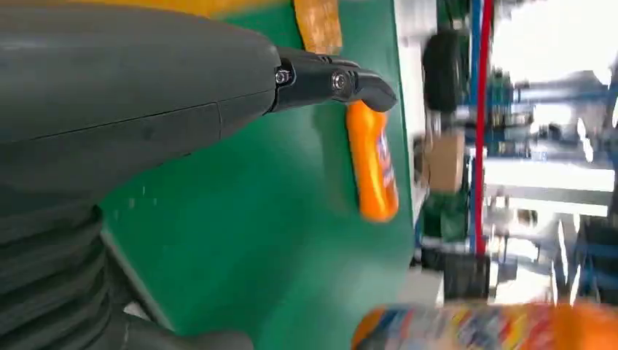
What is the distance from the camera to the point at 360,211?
608 mm

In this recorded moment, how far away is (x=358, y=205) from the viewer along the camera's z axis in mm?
603

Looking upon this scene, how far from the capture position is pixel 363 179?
0.563m

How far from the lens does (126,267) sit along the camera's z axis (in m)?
0.246
